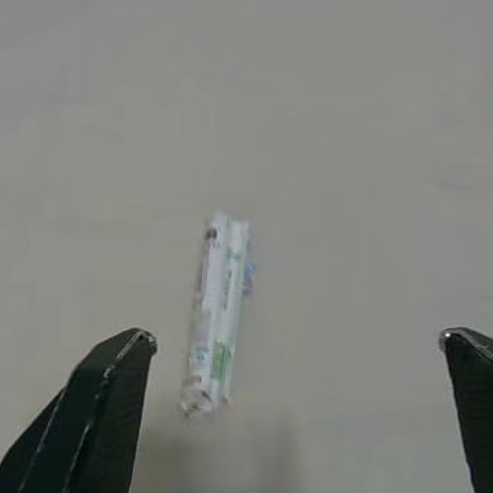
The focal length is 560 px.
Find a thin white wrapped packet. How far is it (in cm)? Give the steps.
Location: (216, 312)
Edge pixels: (192, 312), (240, 320)
Apparent span = √((240 − 192)² + (320 − 312)²) = 49 px
Actual span ≈ 3.2 cm
Distance = focal length × actual span / apparent span = 560 × 3.2 / 49 = 36.6 cm
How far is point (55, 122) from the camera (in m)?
0.461
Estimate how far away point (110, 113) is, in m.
0.470
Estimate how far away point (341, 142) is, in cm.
46.2
